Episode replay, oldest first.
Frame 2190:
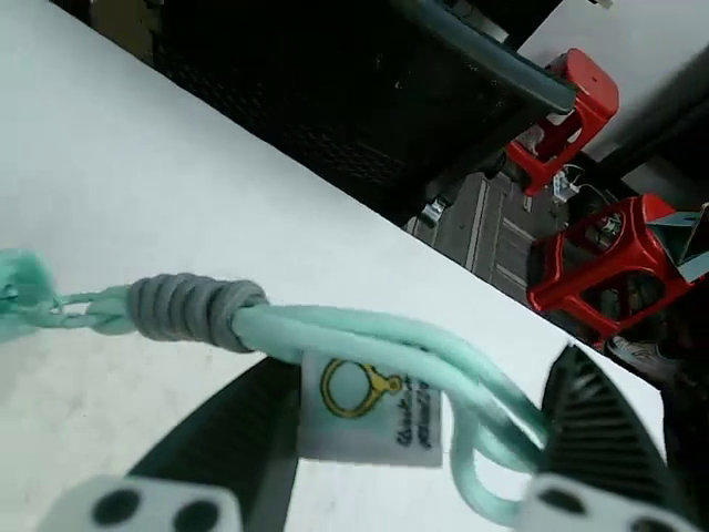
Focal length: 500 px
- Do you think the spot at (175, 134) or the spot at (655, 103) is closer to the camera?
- the spot at (175, 134)
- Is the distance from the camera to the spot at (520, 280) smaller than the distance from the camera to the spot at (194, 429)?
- no
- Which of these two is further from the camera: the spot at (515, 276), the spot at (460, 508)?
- the spot at (515, 276)
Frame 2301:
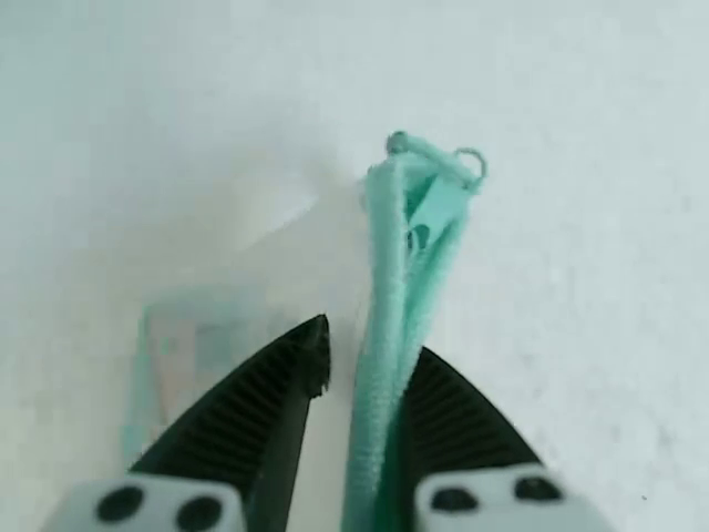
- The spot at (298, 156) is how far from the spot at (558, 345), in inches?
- about 6.4 inches
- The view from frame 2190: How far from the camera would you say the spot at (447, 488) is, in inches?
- about 16.7 inches
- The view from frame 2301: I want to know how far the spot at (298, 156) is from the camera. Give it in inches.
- about 10.3 inches
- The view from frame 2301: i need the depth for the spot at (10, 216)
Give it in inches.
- about 10.8 inches
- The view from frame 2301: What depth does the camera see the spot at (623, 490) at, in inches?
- about 9.4 inches
